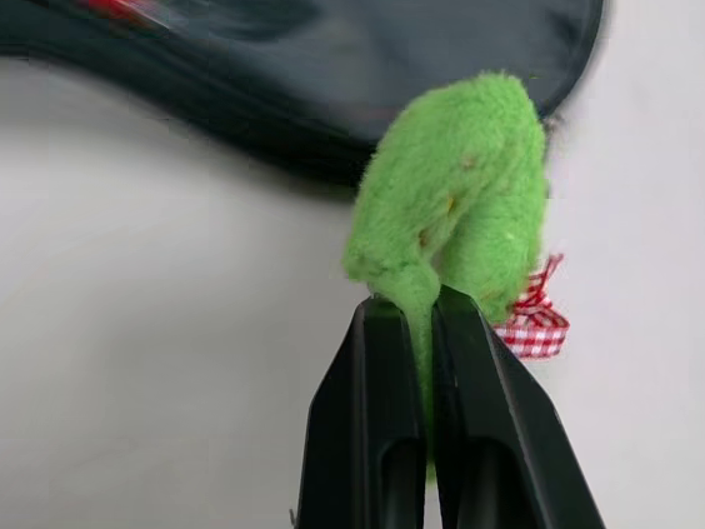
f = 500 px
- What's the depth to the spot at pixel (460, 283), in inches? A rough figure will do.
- 4 inches.
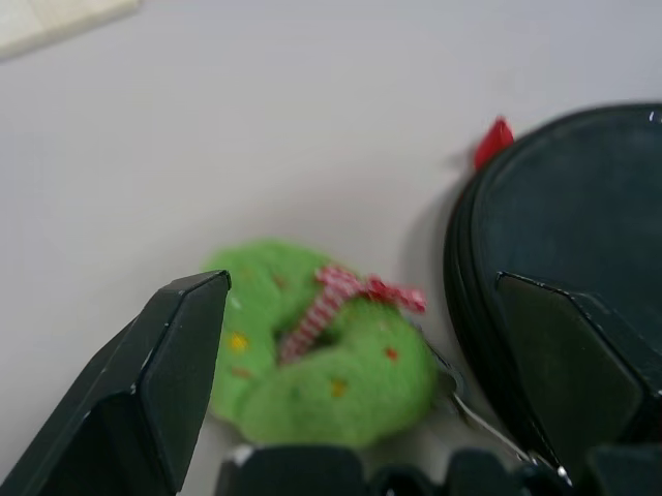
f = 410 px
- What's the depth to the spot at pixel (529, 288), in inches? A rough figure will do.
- 4 inches.
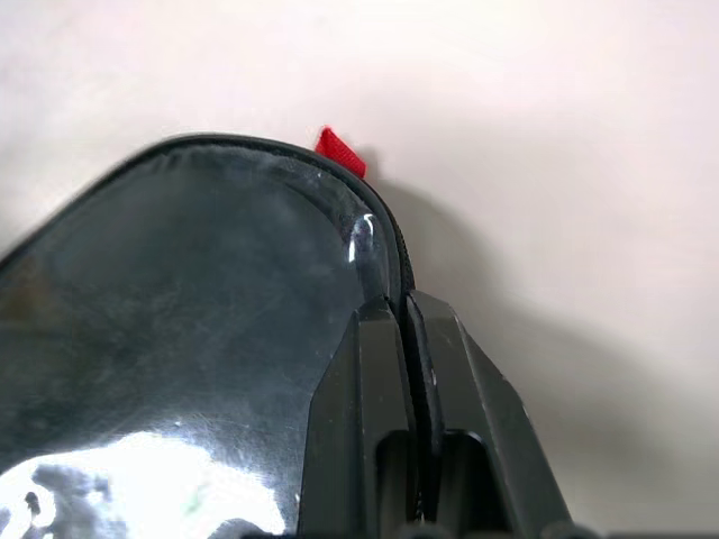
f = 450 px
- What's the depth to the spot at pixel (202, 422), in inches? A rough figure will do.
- 4 inches.
